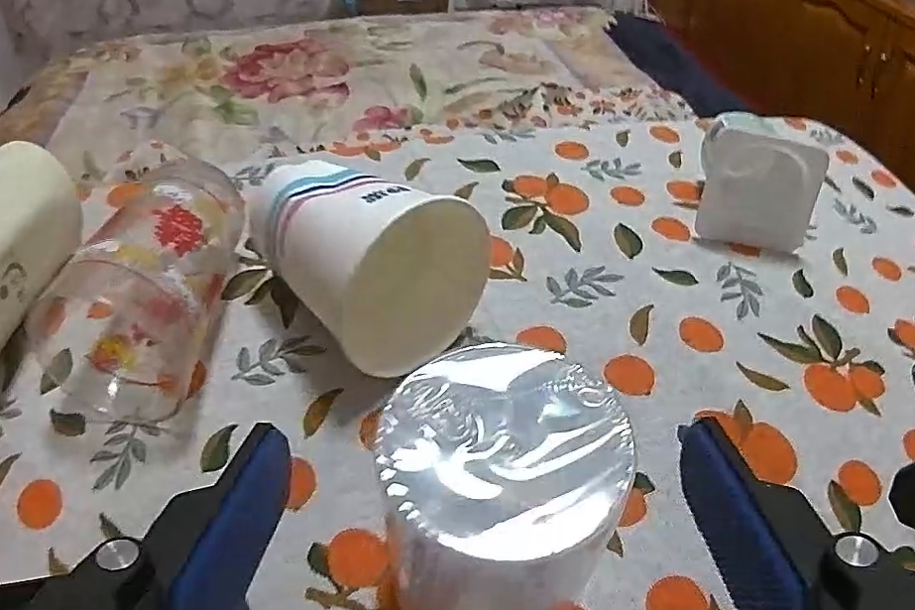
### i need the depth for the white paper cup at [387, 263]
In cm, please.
19.8 cm.

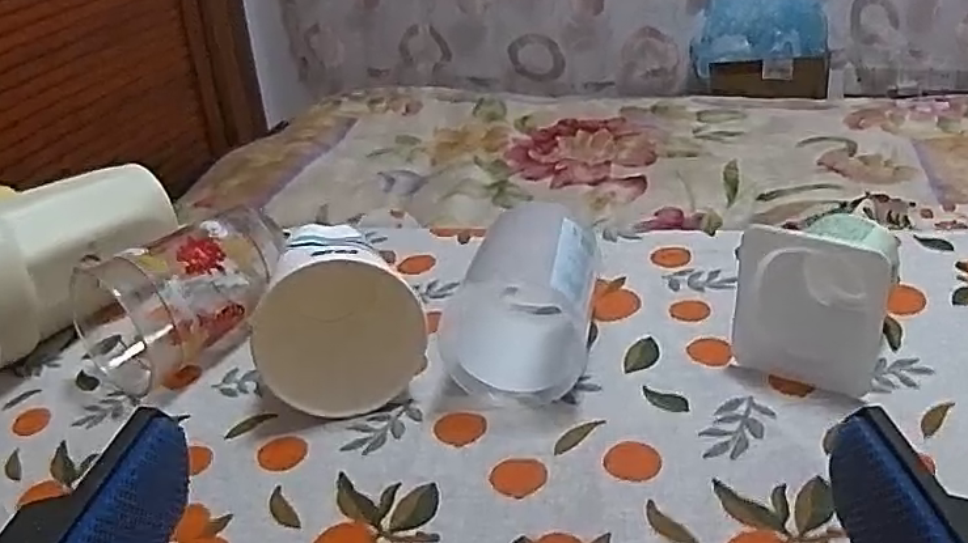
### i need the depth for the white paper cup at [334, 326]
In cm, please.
31.2 cm.

